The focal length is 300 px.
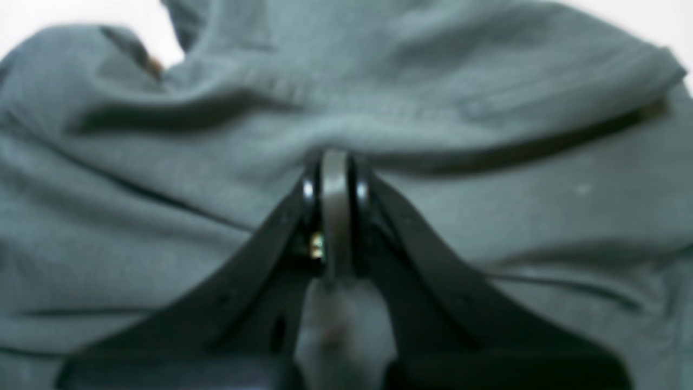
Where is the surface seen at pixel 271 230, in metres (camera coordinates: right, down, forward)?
(-0.020, 0.009, 0.079)

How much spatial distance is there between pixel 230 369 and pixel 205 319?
1.9cm

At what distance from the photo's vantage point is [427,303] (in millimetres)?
61

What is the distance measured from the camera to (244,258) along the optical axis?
0.07 meters

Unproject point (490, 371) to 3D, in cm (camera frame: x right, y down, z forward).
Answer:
(1.8, 2.2, 3.7)

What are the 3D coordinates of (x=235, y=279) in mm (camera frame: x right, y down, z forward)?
(-23, 17, 62)

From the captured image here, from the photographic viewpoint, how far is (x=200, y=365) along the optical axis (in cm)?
3.7

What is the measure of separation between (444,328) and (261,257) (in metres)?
0.04

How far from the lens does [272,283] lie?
6.5cm

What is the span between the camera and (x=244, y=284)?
0.06 metres

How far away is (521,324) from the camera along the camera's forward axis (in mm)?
51

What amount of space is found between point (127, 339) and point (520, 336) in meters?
0.06

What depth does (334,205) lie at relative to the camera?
0.09 metres

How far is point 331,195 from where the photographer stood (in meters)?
0.09

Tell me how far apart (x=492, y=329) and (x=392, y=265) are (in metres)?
0.03

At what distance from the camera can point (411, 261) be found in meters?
0.07
